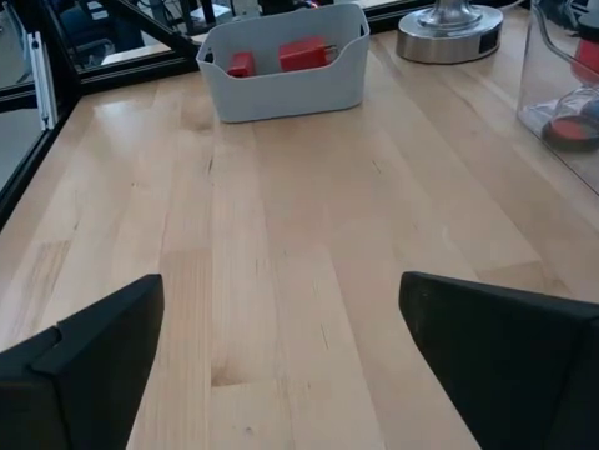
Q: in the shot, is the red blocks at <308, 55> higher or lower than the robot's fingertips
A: In the shot, the red blocks at <308, 55> appears higher than the robot's fingertips.
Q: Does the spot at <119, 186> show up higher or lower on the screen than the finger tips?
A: The spot at <119, 186> is higher in the photo.
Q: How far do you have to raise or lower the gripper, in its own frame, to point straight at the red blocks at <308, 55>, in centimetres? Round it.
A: You'd move 7 cm up.
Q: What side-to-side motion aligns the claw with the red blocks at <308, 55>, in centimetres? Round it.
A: Probably 6 cm right.
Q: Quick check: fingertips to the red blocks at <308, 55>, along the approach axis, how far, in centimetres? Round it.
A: The red blocks at <308, 55>: 42 cm.
